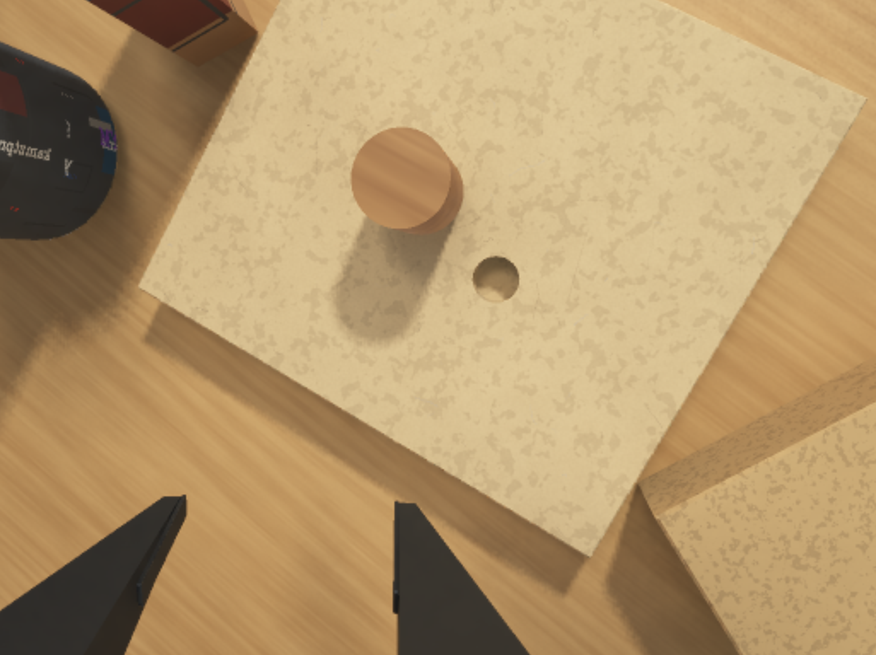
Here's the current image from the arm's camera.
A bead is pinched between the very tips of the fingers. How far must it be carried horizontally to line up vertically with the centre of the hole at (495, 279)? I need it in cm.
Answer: ~5.7 cm
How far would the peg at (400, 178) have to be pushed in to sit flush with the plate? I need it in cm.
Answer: ~3.0 cm
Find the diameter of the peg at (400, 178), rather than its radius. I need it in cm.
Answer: ~2.2 cm
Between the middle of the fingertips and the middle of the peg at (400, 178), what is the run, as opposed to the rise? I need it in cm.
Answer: ~6.8 cm
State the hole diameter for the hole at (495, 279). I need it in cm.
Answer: ~1.2 cm
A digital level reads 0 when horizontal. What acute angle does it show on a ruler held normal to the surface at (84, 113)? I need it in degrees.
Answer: ~0 degrees
